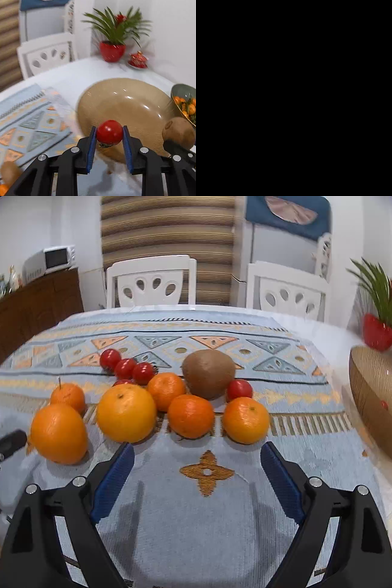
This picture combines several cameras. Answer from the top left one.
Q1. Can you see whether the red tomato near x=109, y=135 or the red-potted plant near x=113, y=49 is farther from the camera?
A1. red-potted plant

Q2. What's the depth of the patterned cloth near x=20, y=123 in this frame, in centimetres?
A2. 25

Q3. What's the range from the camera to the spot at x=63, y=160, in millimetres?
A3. 64

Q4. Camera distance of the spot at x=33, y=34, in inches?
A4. 30

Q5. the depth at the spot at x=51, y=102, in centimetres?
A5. 32

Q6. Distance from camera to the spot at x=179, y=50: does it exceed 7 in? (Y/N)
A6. Y

